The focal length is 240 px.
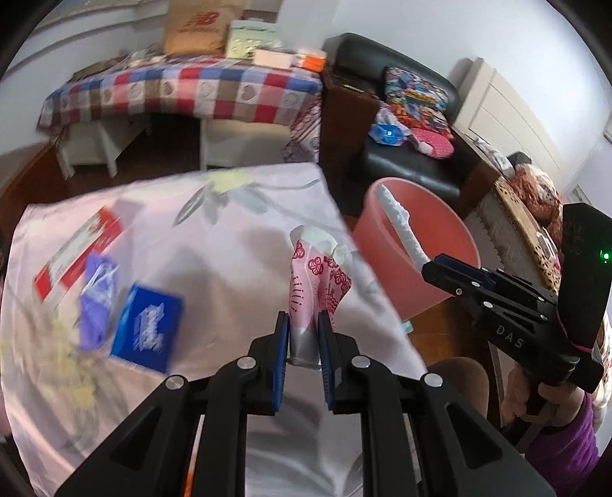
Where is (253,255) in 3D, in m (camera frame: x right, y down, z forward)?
(-0.055, -0.005, 0.252)

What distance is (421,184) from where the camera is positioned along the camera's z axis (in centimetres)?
86.4

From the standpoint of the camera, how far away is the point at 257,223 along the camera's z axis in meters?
0.274

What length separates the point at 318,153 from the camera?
79.8 cm

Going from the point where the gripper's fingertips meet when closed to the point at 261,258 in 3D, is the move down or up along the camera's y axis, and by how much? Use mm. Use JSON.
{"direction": "up", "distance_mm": 36}

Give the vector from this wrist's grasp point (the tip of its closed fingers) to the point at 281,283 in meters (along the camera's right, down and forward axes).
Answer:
(-0.023, -0.010, 0.113)

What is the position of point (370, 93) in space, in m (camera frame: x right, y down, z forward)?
(0.244, -0.610, 0.685)

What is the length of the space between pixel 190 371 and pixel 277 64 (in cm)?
101.0

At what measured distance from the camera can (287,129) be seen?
79.2 cm

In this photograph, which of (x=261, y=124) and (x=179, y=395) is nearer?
(x=179, y=395)

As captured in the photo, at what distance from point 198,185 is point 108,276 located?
6.14 inches

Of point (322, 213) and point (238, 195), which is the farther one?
point (322, 213)

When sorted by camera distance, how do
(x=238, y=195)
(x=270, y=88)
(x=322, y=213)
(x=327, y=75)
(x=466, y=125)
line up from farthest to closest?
(x=466, y=125) > (x=327, y=75) > (x=270, y=88) > (x=322, y=213) > (x=238, y=195)

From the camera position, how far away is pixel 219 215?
0.865 ft

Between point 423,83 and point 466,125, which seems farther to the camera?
point 466,125

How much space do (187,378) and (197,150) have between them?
1242mm

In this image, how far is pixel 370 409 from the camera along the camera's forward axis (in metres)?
0.055

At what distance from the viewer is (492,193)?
87.2 centimetres

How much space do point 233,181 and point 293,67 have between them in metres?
0.854

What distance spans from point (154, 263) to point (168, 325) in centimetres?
8.4

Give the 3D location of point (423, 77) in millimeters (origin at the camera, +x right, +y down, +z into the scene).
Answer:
(642, -985, 864)

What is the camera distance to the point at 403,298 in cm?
29.7

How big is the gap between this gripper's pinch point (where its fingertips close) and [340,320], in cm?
11.5

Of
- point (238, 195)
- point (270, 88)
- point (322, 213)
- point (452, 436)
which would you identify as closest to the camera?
point (452, 436)

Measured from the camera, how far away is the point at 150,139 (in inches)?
41.23

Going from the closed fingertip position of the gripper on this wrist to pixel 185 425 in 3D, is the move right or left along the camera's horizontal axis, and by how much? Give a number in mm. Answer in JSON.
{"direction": "left", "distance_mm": 36}

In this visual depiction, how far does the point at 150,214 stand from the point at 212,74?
0.647 metres
